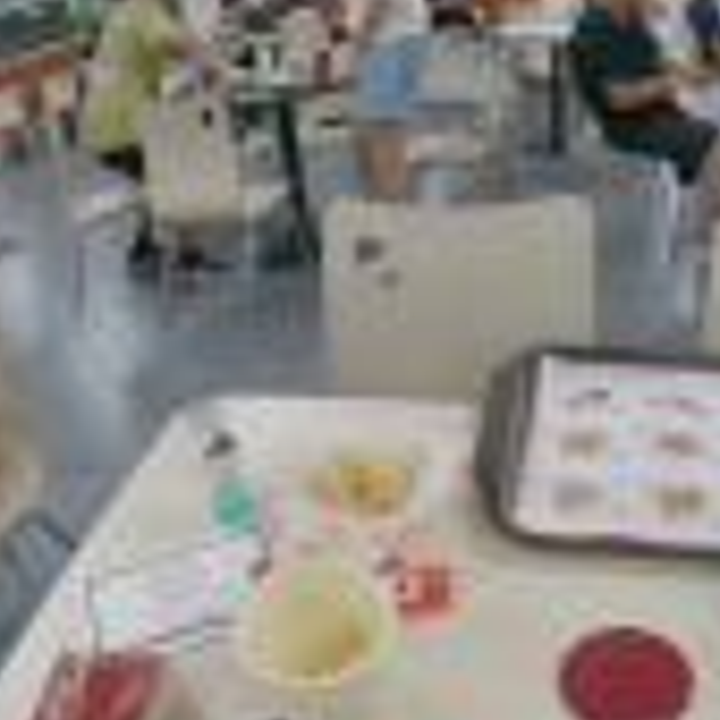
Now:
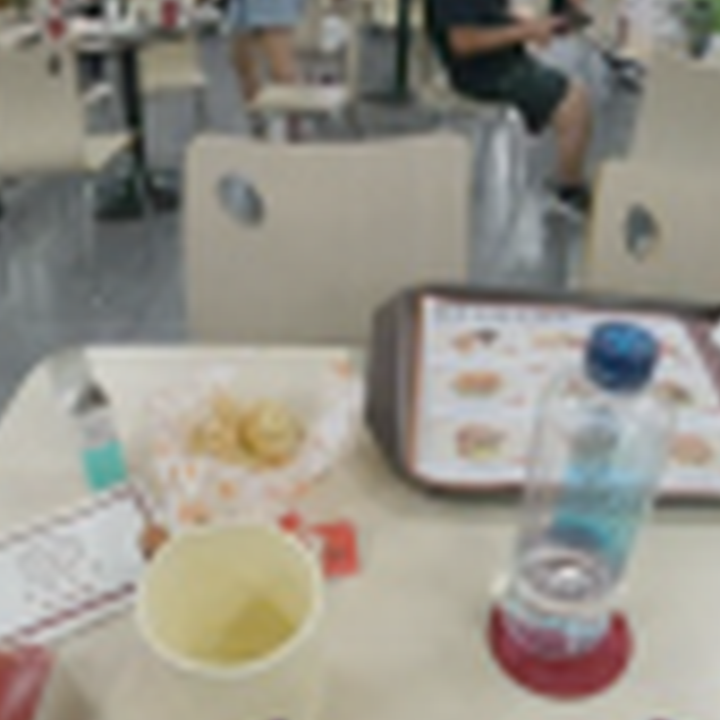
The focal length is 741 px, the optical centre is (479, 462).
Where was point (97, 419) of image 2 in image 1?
[226, 463]
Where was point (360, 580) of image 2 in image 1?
[449, 618]
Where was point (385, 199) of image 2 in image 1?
[512, 260]
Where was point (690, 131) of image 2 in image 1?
out of view
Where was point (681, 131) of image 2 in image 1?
out of view
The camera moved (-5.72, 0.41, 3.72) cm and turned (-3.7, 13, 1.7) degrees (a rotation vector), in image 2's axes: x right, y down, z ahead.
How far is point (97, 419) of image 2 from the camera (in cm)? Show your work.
Match in image 1: (226, 463)
Lens distortion: too large to triangulate
Depth ~ 47.2 cm
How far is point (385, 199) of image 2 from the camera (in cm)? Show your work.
Match in image 1: (512, 260)
Lens distortion: too large to triangulate
Depth ~ 83.2 cm
